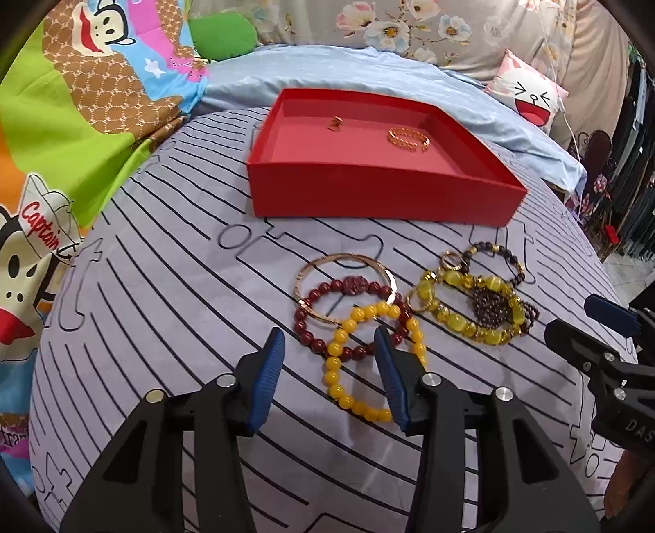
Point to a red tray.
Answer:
(380, 205)

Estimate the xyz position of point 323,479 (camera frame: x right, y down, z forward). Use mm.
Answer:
(-2, 104, 90)

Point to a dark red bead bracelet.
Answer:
(348, 287)

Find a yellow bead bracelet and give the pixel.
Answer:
(339, 381)

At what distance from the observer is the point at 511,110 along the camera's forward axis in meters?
0.735

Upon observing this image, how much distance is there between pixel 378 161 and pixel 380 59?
0.954 m

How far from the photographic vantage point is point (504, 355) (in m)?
0.134

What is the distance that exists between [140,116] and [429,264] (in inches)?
17.58

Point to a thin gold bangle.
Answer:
(344, 256)

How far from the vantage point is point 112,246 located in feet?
0.529

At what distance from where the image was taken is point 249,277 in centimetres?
15.8

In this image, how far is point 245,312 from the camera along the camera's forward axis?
5.63 inches

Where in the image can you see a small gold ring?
(336, 122)

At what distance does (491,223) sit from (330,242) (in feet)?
0.533

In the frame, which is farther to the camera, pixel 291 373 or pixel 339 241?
pixel 339 241

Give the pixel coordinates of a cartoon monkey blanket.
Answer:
(81, 123)

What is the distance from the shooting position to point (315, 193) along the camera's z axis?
17.7 cm

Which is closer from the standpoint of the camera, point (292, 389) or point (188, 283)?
point (292, 389)

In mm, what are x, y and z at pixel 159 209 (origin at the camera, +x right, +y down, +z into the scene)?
(-156, -53, 192)

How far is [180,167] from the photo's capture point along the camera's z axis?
0.774 ft

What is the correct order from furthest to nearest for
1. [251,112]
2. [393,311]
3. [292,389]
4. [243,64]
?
[243,64] > [251,112] > [393,311] > [292,389]

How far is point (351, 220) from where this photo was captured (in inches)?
7.74

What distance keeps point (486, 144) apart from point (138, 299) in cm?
55.4
